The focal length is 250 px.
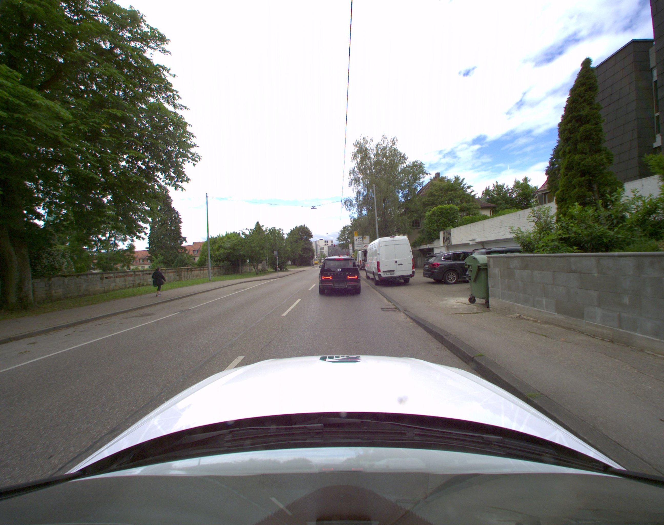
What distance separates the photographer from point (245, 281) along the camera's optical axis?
22.9 meters

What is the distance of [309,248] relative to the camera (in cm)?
6873

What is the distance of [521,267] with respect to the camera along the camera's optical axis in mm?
5304

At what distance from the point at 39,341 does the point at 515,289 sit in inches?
449

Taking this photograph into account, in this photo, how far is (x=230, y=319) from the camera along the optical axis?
6842 mm

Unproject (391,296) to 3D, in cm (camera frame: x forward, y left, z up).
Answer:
(999, -219, -140)

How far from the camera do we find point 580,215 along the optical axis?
17.6ft

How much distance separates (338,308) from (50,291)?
15.3 metres

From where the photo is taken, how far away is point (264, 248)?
1248 inches

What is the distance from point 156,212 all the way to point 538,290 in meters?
18.4

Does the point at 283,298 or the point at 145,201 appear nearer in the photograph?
the point at 283,298

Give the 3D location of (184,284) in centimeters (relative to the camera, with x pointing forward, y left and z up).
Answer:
(2087, 1278, -192)

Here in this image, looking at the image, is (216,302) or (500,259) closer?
(500,259)

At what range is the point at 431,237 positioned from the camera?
83.7 feet

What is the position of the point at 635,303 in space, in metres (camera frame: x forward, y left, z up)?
(3.28, -3.96, -0.56)

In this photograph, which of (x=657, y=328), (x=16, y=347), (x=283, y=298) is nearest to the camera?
(x=657, y=328)

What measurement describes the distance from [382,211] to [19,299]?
81.7 feet

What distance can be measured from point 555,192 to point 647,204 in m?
2.18

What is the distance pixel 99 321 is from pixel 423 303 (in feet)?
34.9

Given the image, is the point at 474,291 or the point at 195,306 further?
the point at 195,306

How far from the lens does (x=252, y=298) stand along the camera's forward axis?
37.1ft

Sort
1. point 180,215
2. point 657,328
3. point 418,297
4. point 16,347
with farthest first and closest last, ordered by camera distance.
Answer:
point 180,215, point 418,297, point 16,347, point 657,328

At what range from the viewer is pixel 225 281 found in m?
23.4
